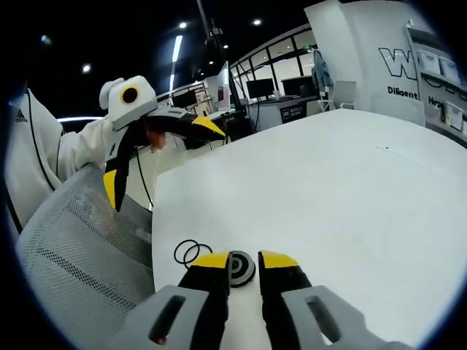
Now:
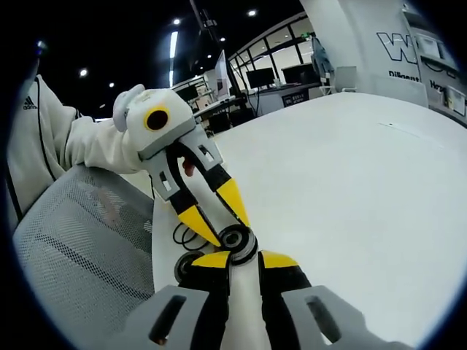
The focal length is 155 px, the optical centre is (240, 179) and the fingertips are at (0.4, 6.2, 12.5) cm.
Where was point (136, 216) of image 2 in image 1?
[135, 229]
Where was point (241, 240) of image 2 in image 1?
[241, 266]
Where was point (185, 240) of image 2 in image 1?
[187, 260]
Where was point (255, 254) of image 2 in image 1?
[254, 275]
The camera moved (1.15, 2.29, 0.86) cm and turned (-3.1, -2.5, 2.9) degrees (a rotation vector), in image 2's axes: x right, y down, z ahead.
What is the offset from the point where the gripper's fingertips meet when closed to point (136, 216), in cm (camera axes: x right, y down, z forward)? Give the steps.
In image 1: (135, 229)
Lens distortion: too large to triangulate
Depth ≈ 25.6 cm
Right of the camera ≈ -20.9 cm
Down from the camera ≈ 7.4 cm
From the fingertips = (right, down, depth) − fingertips = (-20.9, 7.4, 25.6) − (0.4, 6.2, 12.5) = (-21.3, 1.2, 13.1) cm
Between the fingers? no
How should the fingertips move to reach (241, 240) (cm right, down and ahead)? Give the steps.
In image 1: (241, 266)
Lens distortion: too large to triangulate
Depth ≈ 13.6 cm
Right of the camera ≈ 0.1 cm
Down from the camera ≈ 5.6 cm
From the fingertips = (right, down, depth) − fingertips = (0.1, 5.6, 13.6) − (0.4, 6.2, 12.5) = (-0.3, -0.6, 1.1) cm
Between the fingers? maybe
